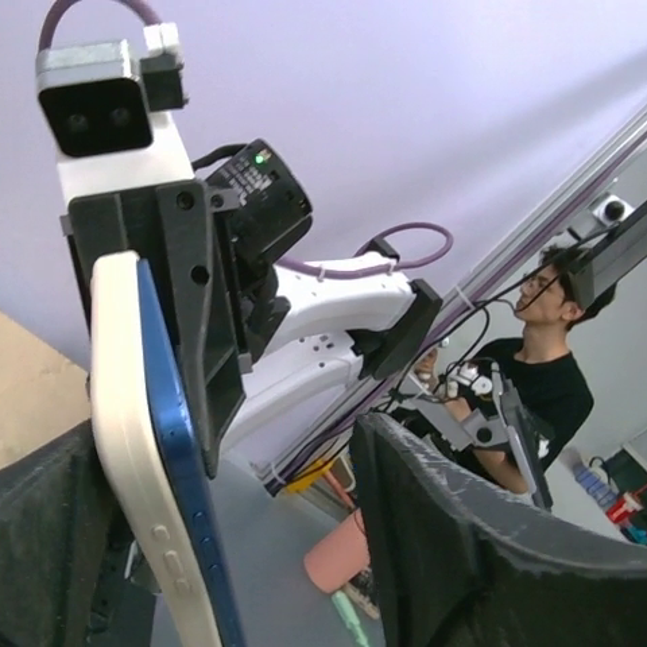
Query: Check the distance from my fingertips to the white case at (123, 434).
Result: 3.8 cm
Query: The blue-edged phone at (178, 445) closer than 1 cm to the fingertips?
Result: no
